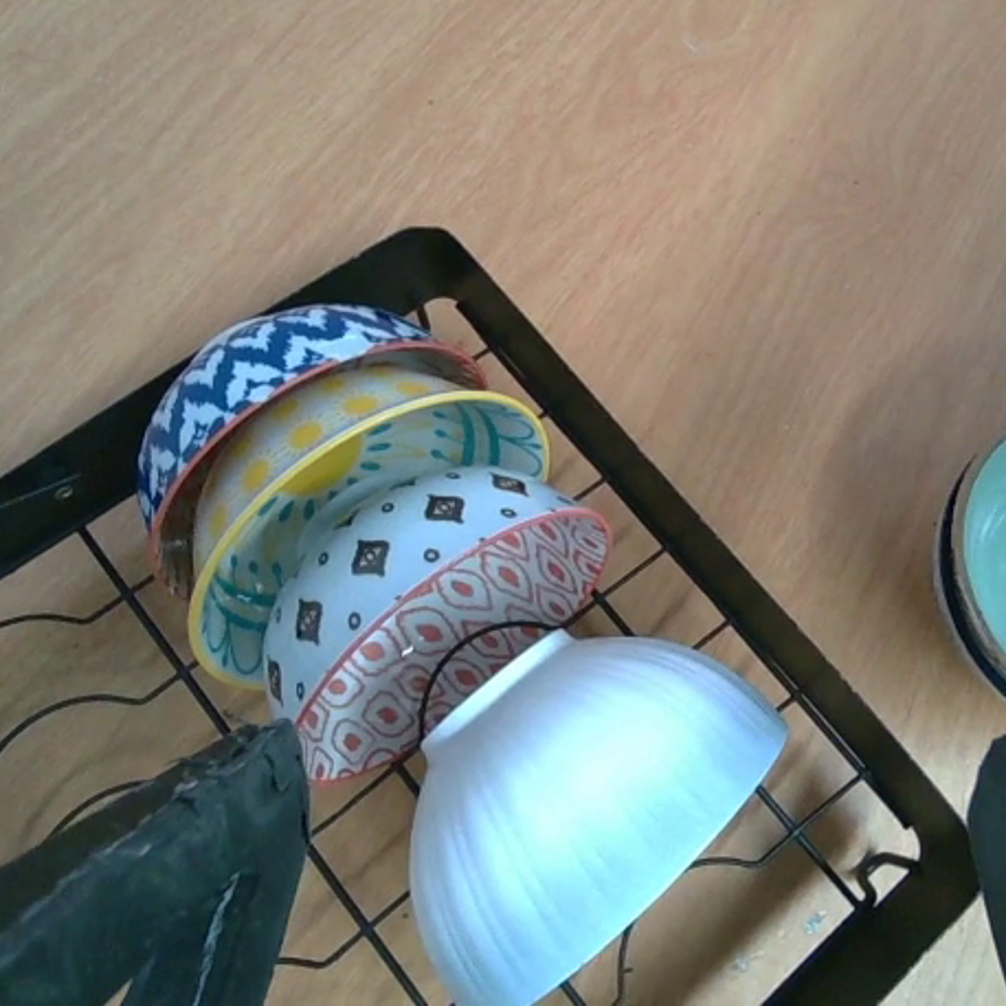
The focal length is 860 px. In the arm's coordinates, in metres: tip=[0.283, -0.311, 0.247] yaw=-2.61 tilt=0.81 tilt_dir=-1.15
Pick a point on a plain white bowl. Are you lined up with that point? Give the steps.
Plain white bowl: at (587, 774)
Where the gripper would land if lowered straight down: (586, 781)
Gap right in the picture: about 0.001 m
Gap up in the picture: about 0.002 m
Picture right, in the arm's axes = (cos(yaw), sin(yaw)) = (cos(-2.61), sin(-2.61)) = (-0.862, -0.507)
Picture up, in the arm's axes = (-sin(yaw), cos(yaw)) = (0.507, -0.862)
Move = gap right * picture right + gap up * picture up = 0.001 * (-0.862, -0.507) + 0.002 * (0.507, -0.862) = (0.000, -0.002) m
Target = tip + move = (0.283, -0.311) + (0.000, -0.002) = (0.283, -0.313) m
Distance to move = sqrt(0.000^2 + (-0.002)^2) = 0.002 m
Lined up (within 0.02 m)? 0.002 < 0.02, so yes
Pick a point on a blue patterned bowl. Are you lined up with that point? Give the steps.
Blue patterned bowl: at (255, 359)
Where the gripper would land if lowered straight down: (586, 781)
Gap right in the picture: about -0.092 m
Gap up in the picture: about 0.106 m
Picture right, in the arm's axes = (cos(yaw), sin(yaw)) = (cos(-2.61), sin(-2.61)) = (-0.862, -0.507)
Picture up, in the arm's axes = (-sin(yaw), cos(yaw)) = (0.507, -0.862)
Move = gap right * picture right + gap up * picture up = -0.092 * (-0.862, -0.507) + 0.106 * (0.507, -0.862) = (0.133, -0.045) m
Target = tip + move = (0.283, -0.311) + (0.133, -0.045) = (0.416, -0.356) m
Distance to move = sqrt(0.133^2 + (-0.045)^2) = 0.140 m
Lined up (within 0.02 m)? 0.140 >= 0.02, so no
